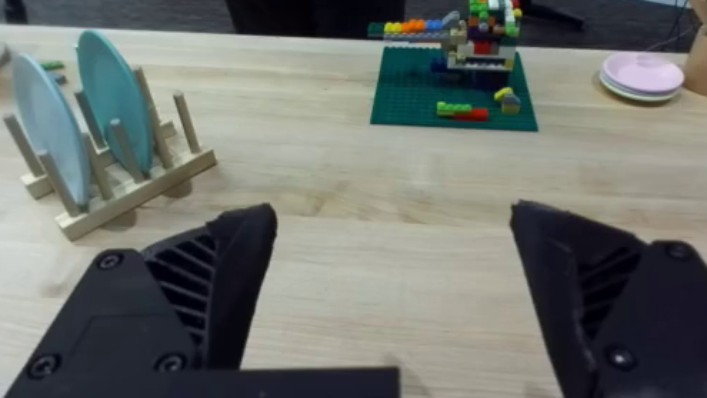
Measured point to point, the spot at pixel (6, 140) and the green baseplate at (452, 87) are 16.9 inches apart.
The camera depth at the spot at pixel (533, 111) is 20.1 inches.
Between the green baseplate at (452, 87) and the spot at pixel (304, 251), the one that comes first in depth is the spot at pixel (304, 251).
